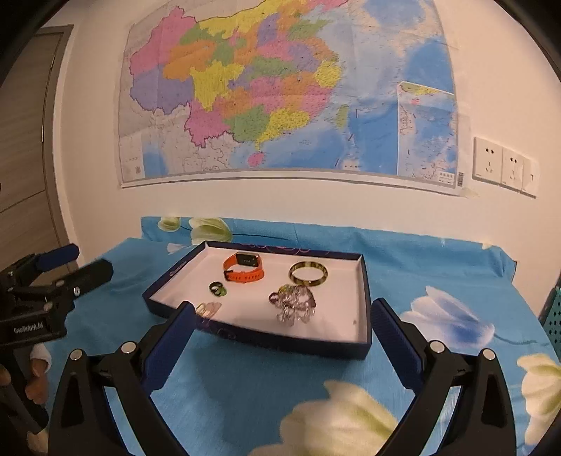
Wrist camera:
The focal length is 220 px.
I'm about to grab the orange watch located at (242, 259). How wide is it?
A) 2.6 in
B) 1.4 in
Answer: A
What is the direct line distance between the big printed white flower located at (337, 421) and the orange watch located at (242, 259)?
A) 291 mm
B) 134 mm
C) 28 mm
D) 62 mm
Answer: A
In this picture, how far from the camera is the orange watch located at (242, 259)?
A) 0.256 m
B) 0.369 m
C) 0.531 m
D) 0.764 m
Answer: B
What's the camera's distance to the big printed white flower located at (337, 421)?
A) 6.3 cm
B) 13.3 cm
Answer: B
